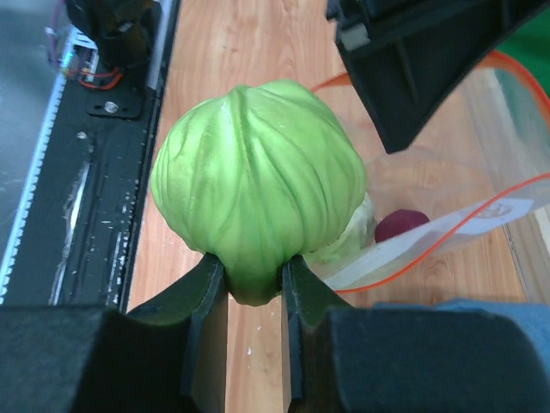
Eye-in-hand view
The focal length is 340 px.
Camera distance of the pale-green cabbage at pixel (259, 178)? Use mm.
Around 107 millimeters.
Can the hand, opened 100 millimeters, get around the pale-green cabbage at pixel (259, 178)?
Yep.
